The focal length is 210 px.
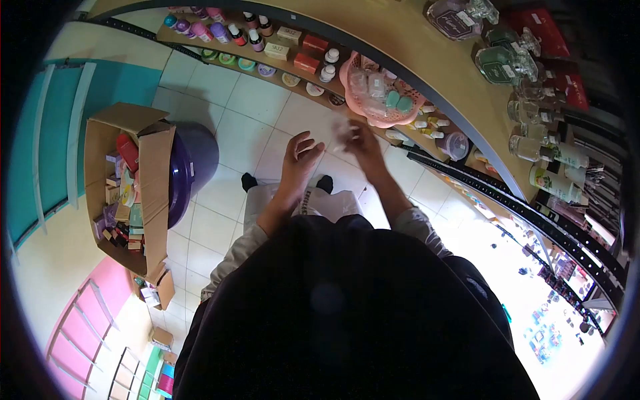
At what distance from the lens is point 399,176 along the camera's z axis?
1.170m

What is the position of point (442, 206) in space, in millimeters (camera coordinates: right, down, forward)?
(845, -3, 1260)

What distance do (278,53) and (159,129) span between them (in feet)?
1.347

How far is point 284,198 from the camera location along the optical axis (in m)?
0.350

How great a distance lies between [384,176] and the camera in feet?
1.253

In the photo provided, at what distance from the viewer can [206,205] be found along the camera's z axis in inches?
42.80

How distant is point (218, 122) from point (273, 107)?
312mm

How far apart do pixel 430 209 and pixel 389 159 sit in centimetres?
48.1

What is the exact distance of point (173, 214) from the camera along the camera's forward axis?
66.1cm

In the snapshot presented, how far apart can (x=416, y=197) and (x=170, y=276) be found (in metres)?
1.958

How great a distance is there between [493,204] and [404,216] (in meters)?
0.959

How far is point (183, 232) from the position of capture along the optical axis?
119.1cm

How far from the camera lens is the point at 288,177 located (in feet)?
1.166

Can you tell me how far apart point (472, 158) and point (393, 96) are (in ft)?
1.571

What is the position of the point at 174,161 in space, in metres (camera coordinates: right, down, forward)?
(-0.519, -0.161, 0.575)

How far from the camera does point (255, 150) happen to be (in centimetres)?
102.9

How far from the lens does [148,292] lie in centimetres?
109.8

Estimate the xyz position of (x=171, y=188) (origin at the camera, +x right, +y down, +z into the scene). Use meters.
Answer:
(-0.560, -0.069, 0.616)
